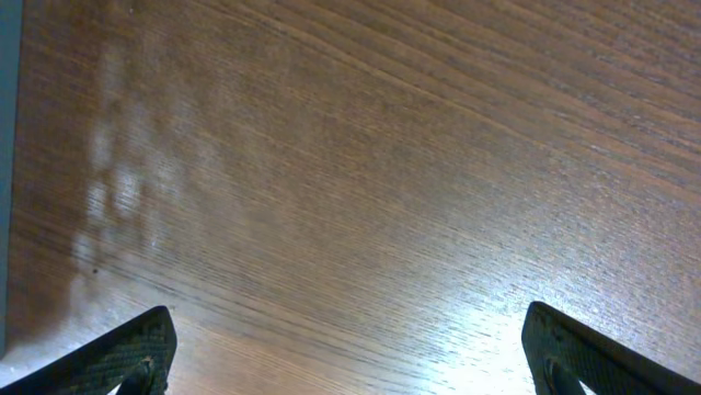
viewer distance to the spot at x=344, y=119: 16.7 centimetres
viewer distance to the spot at x=588, y=209: 16.5 centimetres
camera range to the spot at x=154, y=371: 8.5 centimetres
distance between the spot at x=679, y=81 and the spot at x=310, y=80: 15.3 centimetres
sensor-to-spot at x=227, y=158 distance: 18.2 centimetres
